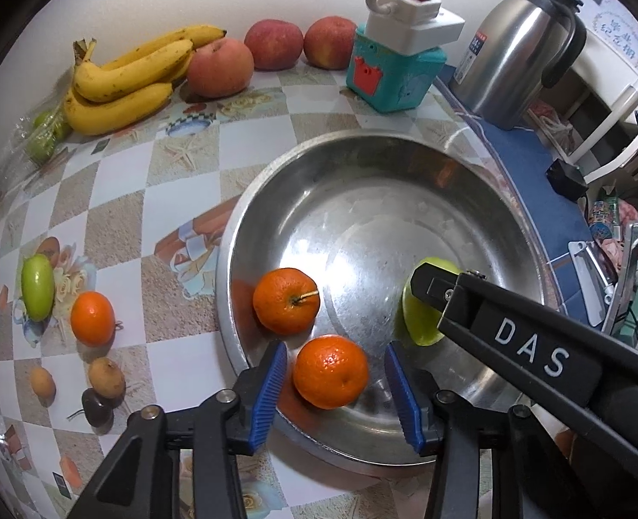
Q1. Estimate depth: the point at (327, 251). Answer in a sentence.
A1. That's 18 centimetres.

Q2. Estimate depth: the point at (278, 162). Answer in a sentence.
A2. That's 16 centimetres.

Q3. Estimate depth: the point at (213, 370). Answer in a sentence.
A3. That's 14 centimetres.

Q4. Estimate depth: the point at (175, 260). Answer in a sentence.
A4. That's 16 centimetres.

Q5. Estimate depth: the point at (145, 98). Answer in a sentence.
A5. That's 20 centimetres.

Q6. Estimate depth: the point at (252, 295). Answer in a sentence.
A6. That's 14 centimetres.

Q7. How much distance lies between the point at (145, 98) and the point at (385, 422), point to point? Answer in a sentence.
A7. My estimate is 36 centimetres.

